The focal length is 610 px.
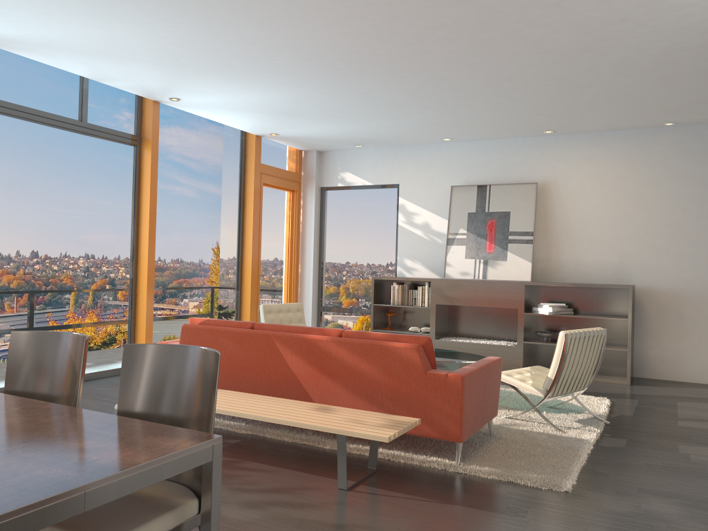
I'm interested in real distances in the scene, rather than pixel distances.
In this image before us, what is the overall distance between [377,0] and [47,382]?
319 centimetres

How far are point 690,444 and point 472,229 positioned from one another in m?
4.33

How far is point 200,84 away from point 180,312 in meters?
2.92

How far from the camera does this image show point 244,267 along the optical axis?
8.83m

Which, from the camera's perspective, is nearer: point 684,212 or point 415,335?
point 415,335

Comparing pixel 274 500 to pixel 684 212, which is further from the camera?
pixel 684 212

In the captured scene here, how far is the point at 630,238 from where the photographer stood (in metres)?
7.81

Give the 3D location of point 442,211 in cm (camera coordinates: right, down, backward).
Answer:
(130, -72, -898)

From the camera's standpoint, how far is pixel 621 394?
21.7 feet

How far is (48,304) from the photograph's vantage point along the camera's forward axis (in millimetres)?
6139

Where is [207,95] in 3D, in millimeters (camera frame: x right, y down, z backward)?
(-1623, -1825, -6805)

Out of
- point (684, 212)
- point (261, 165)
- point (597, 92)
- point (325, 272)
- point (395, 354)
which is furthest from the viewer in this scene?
point (325, 272)

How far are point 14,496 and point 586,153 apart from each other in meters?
7.91

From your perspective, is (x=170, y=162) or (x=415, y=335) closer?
(x=415, y=335)

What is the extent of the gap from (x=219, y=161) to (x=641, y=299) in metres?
5.82

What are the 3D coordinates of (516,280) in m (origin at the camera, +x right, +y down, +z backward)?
(2.14, 0.27, -8.10)

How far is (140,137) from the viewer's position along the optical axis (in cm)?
711

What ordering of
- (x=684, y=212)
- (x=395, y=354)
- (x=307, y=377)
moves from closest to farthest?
1. (x=395, y=354)
2. (x=307, y=377)
3. (x=684, y=212)

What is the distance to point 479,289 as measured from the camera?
8005 mm

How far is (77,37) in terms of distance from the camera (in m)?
5.13

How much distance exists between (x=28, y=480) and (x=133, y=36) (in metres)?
4.35

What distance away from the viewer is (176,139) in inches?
302

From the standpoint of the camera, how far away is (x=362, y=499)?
3409 mm
